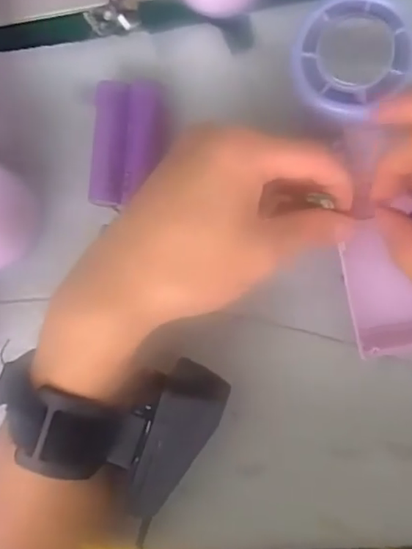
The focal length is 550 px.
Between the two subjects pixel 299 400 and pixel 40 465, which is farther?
pixel 299 400

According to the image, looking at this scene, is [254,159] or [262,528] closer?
[254,159]

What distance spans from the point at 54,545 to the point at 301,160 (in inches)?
7.90

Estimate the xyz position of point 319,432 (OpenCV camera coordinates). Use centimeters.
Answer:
(5.7, 8.0, 27.9)

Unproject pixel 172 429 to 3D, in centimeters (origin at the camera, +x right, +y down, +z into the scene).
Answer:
(-1.5, 6.8, 24.6)

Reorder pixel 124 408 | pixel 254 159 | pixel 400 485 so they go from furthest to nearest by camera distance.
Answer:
1. pixel 400 485
2. pixel 124 408
3. pixel 254 159

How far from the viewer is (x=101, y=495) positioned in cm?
25.2

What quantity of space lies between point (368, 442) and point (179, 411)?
9.8 centimetres

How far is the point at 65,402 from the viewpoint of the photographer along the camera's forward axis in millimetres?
220

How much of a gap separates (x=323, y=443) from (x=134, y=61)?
0.759 feet

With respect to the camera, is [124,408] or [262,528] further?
[262,528]

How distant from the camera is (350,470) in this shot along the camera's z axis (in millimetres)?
274

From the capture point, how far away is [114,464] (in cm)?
24.9

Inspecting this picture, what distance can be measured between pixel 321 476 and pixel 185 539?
75 millimetres

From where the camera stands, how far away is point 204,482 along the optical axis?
0.28 meters

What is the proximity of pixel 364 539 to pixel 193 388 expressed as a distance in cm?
11.5

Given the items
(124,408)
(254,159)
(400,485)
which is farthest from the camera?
(400,485)

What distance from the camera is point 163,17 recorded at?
31.0 cm

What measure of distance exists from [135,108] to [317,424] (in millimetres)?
189

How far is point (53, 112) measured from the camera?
30.2 cm

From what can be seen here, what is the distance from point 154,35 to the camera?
30.9cm

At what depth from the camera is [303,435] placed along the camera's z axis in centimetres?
28.1

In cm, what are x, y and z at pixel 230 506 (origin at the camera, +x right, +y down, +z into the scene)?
(1.3, 11.7, 28.2)
